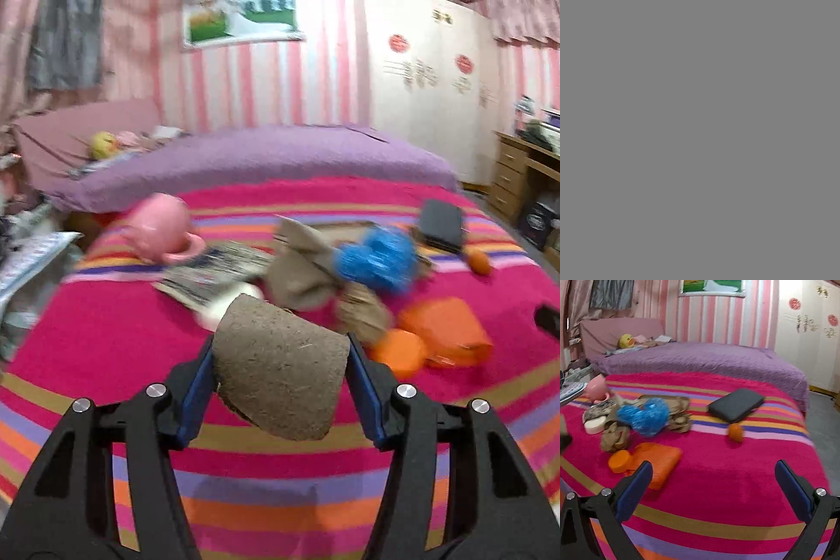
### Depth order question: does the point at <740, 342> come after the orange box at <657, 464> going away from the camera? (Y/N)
Y

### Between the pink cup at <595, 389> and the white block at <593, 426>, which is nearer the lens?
The white block is the nearer one.

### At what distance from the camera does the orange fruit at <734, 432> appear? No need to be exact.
I'd say 250 millimetres.

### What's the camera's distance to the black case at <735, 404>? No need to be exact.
I'd estimate 337 millimetres.

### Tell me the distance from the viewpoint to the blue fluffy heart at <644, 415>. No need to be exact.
Roughly 238 millimetres from the viewpoint.

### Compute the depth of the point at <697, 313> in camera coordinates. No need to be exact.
2404 millimetres, roughly.

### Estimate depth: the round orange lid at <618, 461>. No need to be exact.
Approximately 191 millimetres.

